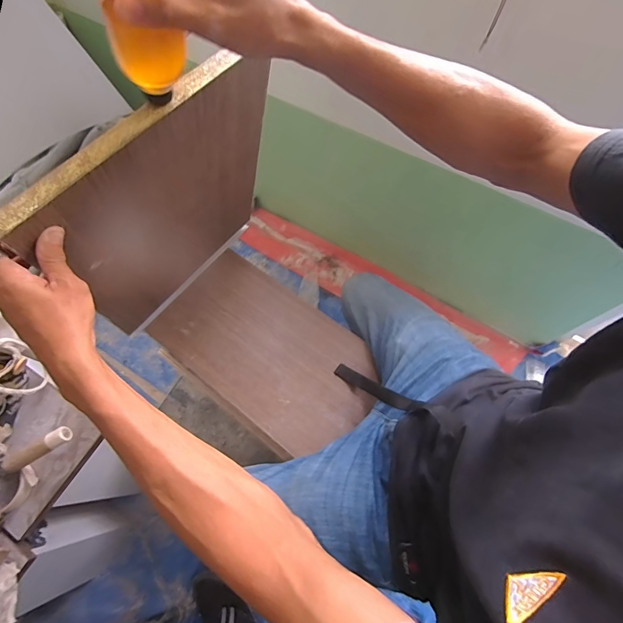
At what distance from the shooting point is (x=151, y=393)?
1.09 metres

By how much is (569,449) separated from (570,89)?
2.033 feet

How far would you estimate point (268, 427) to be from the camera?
626mm

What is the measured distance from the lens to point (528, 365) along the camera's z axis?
3.730 feet

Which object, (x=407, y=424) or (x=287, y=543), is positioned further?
(x=407, y=424)

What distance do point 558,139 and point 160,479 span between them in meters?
0.44

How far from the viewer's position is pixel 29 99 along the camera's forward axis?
1424 mm

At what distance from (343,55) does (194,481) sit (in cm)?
36.1

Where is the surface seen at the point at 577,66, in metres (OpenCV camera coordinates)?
(0.407, -0.377, 0.567)

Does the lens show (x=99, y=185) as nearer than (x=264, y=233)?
Yes

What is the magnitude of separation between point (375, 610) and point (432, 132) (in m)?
0.38

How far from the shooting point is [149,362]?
1135 mm

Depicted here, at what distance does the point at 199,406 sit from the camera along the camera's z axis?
105.1 centimetres

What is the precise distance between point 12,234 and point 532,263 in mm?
953

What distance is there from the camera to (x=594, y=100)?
60.0 cm

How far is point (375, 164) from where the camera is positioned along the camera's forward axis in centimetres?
78.5

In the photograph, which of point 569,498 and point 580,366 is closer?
point 569,498

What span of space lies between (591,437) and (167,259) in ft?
1.85

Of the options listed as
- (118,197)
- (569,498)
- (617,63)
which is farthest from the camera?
(617,63)

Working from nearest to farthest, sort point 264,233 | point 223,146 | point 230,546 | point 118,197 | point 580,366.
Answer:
point 230,546 → point 580,366 → point 118,197 → point 223,146 → point 264,233

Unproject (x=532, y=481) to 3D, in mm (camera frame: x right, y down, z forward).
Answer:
(165, 128, 273)

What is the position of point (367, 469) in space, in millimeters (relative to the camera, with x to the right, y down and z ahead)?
(78, 224, 503)

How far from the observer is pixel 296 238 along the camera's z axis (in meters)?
1.29
